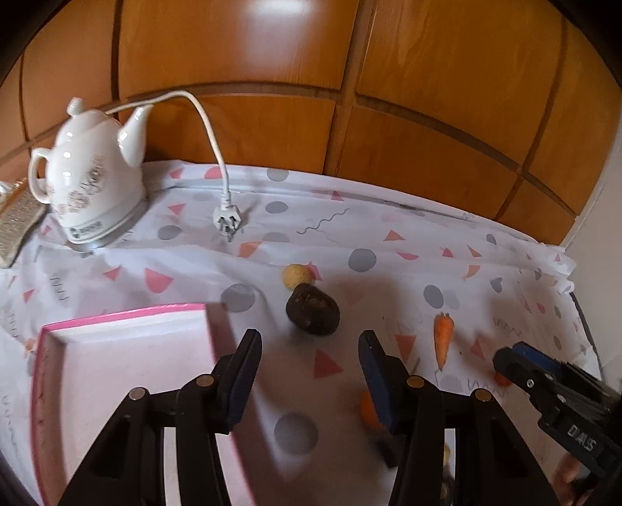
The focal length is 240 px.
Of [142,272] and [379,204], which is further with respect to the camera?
[379,204]

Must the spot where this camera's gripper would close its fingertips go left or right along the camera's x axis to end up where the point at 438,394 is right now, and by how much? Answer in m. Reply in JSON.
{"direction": "right", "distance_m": 0.045}

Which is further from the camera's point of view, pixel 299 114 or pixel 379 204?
pixel 379 204

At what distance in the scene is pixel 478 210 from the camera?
390mm

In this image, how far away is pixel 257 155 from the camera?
335mm

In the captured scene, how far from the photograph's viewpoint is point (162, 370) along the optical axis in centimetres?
15.0

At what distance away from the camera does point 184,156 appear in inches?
12.66

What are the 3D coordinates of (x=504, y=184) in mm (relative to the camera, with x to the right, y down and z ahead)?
(398, -175, 337)

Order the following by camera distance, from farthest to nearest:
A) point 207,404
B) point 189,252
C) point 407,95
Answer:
point 407,95
point 189,252
point 207,404

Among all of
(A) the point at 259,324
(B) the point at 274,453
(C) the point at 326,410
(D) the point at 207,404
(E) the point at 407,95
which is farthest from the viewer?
(E) the point at 407,95

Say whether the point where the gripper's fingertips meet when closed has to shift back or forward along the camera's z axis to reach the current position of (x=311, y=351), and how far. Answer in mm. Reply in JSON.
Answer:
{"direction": "forward", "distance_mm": 60}

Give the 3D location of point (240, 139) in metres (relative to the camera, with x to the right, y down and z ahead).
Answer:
(-0.103, -0.201, 0.314)

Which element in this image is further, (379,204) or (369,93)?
(379,204)

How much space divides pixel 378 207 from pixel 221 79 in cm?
30.4

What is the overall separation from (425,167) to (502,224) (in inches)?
9.58

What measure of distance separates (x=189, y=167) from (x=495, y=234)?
571 millimetres

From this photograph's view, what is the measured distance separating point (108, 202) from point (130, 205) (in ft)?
0.133

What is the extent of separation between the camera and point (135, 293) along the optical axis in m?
0.189

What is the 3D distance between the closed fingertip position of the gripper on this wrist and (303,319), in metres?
0.051

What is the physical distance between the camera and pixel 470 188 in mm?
357

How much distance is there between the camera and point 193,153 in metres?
0.321

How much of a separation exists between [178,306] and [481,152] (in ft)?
1.615

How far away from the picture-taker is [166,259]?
0.207m

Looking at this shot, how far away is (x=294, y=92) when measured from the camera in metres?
0.265

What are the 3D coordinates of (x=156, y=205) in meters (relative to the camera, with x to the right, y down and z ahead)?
(-0.219, -0.094, 0.284)

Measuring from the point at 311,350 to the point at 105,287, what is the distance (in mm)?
221

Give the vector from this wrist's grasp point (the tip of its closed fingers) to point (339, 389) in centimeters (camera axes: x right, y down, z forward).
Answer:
(2.5, 5.9, 4.1)
